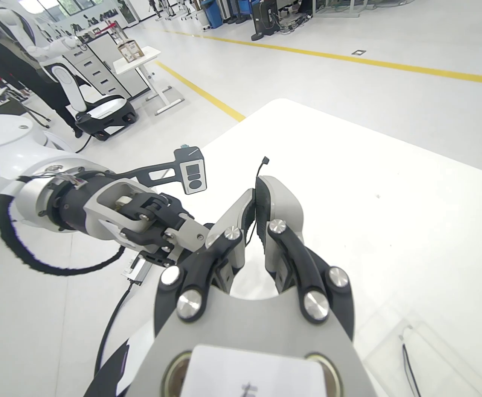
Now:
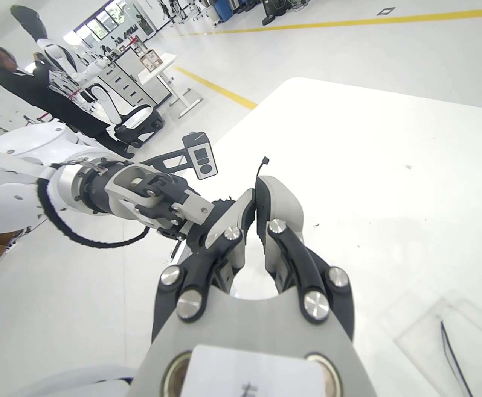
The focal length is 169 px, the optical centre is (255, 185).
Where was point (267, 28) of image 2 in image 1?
[256, 43]
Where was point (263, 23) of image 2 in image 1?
[252, 38]
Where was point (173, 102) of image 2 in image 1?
[151, 97]
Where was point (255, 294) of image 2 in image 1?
hidden
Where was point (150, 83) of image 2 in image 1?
[127, 74]
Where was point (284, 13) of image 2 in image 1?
[272, 34]
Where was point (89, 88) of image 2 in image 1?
[49, 67]
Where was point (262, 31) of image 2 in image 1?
[251, 45]
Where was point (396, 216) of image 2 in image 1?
[367, 241]
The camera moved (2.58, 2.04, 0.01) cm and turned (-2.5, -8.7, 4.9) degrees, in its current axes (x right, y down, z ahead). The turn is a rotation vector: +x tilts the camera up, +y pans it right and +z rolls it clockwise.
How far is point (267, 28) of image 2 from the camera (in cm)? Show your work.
In image 1: (256, 43)
Lens distortion: small
Corrected for the turn = (256, 43) rotated by (2.5, 8.7, -4.9) degrees = (269, 28)
Disparity in x = 269 − 267 = 2 px, too small to triangulate
Depth by eye ≈ 302.2 cm
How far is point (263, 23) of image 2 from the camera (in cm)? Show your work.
In image 1: (252, 38)
Lens distortion: small
Corrected for the turn = (252, 38) rotated by (2.5, 8.7, -4.9) degrees = (265, 24)
Disparity in x = 265 − 263 = 2 px, too small to triangulate
Depth by eye ≈ 316.8 cm
